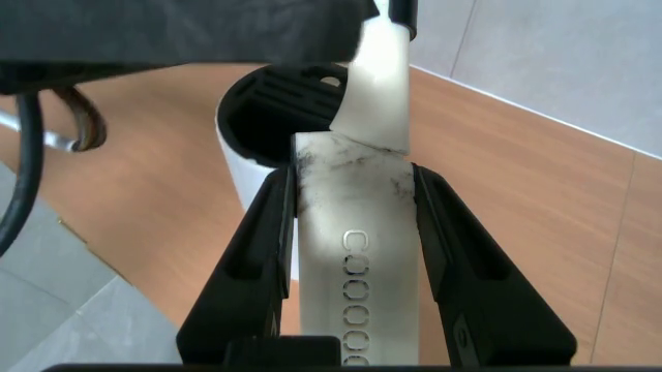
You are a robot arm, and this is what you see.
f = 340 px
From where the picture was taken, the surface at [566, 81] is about 520 mm away.
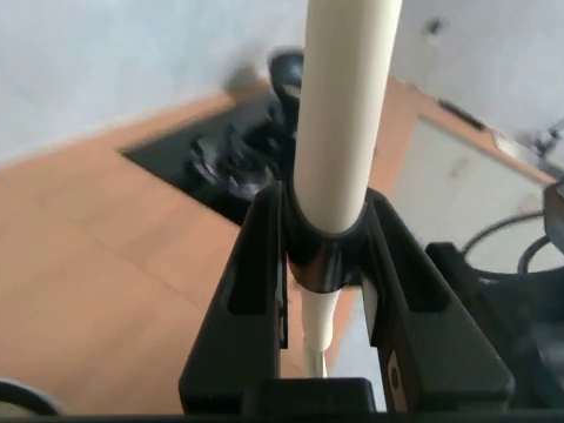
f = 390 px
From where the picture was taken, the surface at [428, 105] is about 2269 mm away.
